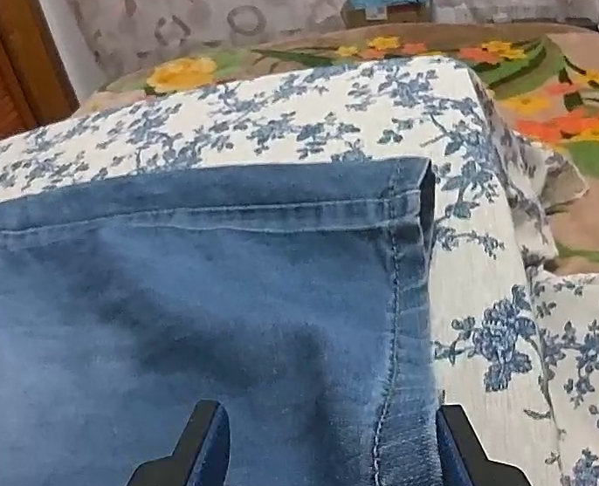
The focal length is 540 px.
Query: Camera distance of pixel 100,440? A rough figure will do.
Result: about 17 centimetres
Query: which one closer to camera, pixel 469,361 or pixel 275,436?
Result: pixel 275,436
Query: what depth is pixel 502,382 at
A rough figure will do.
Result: about 19 centimetres
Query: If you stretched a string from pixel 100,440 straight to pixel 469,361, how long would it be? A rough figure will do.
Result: about 14 centimetres
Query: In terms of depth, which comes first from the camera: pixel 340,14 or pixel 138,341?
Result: pixel 138,341
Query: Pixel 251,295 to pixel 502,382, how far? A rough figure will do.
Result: about 10 centimetres
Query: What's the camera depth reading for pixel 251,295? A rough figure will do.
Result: about 21 centimetres
